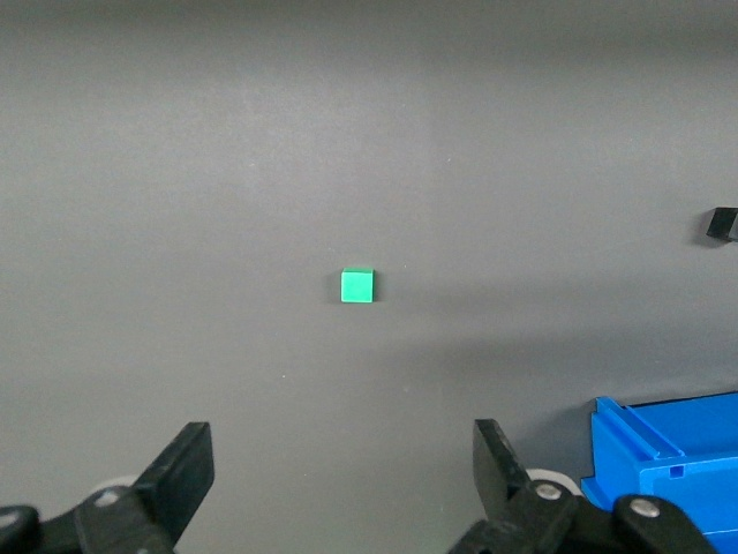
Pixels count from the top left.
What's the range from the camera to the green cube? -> 543 mm.
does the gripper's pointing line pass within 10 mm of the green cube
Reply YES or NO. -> NO.
